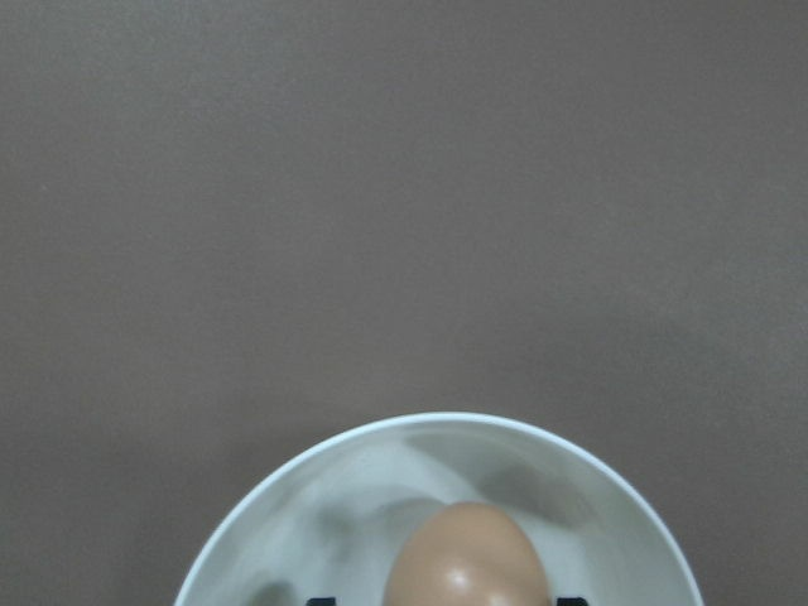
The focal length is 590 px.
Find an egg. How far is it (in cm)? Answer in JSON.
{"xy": [470, 556], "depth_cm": 13.4}
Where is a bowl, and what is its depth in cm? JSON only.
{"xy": [321, 530], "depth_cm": 16.2}
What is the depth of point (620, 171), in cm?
18.1
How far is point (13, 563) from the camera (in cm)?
16.3
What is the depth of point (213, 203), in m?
0.173
